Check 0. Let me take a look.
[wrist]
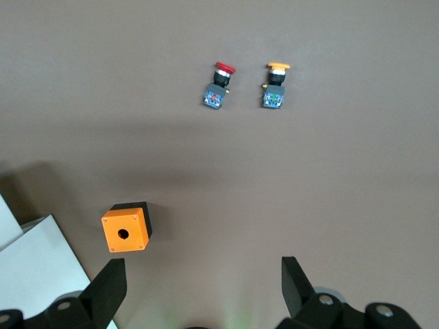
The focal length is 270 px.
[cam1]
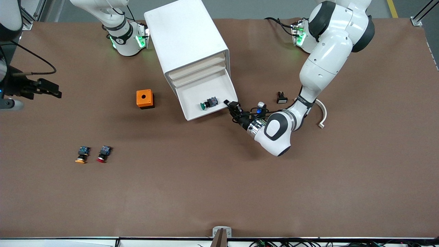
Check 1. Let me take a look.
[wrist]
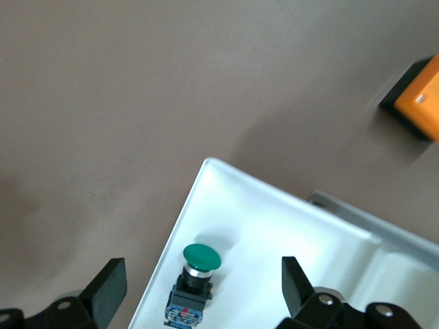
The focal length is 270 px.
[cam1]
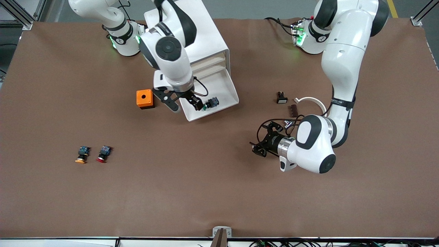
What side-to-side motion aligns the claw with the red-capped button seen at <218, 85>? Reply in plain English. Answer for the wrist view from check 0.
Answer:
The horizontal offset in the image from the tool tip to the red-capped button seen at <218, 85> is 0.4 in to the right.
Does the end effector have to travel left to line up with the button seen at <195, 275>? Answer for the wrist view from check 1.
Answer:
Yes
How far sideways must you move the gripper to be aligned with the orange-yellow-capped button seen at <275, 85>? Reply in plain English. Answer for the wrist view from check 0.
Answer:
The left/right displacement of the orange-yellow-capped button seen at <275, 85> relative to the tool tip is 4.4 in to the right.
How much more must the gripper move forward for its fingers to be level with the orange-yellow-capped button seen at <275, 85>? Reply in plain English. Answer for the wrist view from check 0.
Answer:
Ignoring sideways offset, the orange-yellow-capped button seen at <275, 85> is ahead of the fingertips along the approach axis by 13.0 in.
